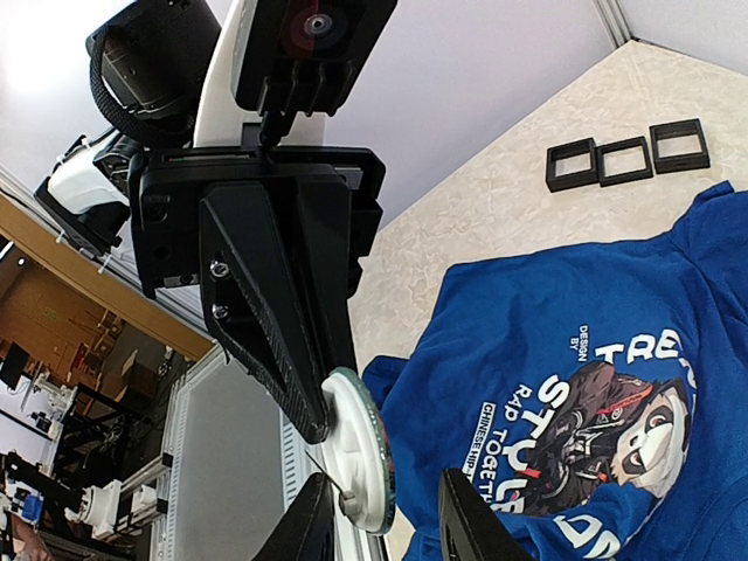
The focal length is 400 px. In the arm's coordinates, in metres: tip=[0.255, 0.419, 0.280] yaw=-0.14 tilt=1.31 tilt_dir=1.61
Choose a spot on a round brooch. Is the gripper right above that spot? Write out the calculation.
Round brooch: at (357, 450)
Going straight down, the gripper lands at: (381, 485)
Offset right in the picture ≈ 0.005 m (measured in the arm's xy plane; from this camera angle, the point appears left of the landing spot)
Offset up in the picture ≈ 0.004 m
Picture right, in the arm's axes = (cos(yaw), sin(yaw)) = (cos(-0.14), sin(-0.14)) = (0.990, -0.140)
Picture up, in the arm's axes = (-sin(yaw), cos(yaw)) = (0.140, 0.990)
Move = offset right × picture right + offset up × picture up = 0.005 × (0.990, -0.140) + 0.004 × (0.140, 0.990) = (0.006, 0.003) m
Target = tip + move = (0.255, 0.419) + (0.006, 0.003) = (0.261, 0.422) m
Length of the move = √(0.006² + 0.003²) = 0.007 m
Lined up (within 0.02 m)? 0.007 < 0.02, so yes
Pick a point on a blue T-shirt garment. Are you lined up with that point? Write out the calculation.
Blue T-shirt garment: at (561, 351)
Going straight down, the gripper lands at: (381, 485)
Offset right in the picture ≈ 0.038 m
Offset up in the picture ≈ 0.176 m
Picture right, in the arm's axes = (cos(yaw), sin(yaw)) = (cos(-0.14), sin(-0.14)) = (0.990, -0.140)
Picture up, in the arm's axes = (-sin(yaw), cos(yaw)) = (0.140, 0.990)
Move = offset right × picture right + offset up × picture up = 0.038 × (0.990, -0.140) + 0.176 × (0.140, 0.990) = (0.062, 0.169) m
Target = tip + move = (0.255, 0.419) + (0.062, 0.169) = (0.317, 0.588) m
Length of the move = √(0.062² + 0.169²) = 0.180 m
Lined up (within 0.02 m)? 0.180 ≥ 0.02, so no
